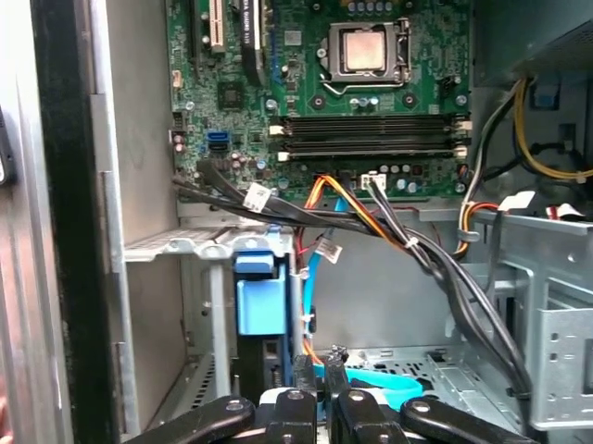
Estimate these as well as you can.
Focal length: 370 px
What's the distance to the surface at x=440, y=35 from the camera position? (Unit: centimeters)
Around 29.8 cm
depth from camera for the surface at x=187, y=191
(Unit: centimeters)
Around 26.1 cm
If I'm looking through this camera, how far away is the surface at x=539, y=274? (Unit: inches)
Around 8.8 in
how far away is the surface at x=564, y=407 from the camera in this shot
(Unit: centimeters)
Around 17.6 cm
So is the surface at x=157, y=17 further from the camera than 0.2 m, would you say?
Yes
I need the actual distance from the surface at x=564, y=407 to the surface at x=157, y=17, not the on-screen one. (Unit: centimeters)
Around 36.0 cm
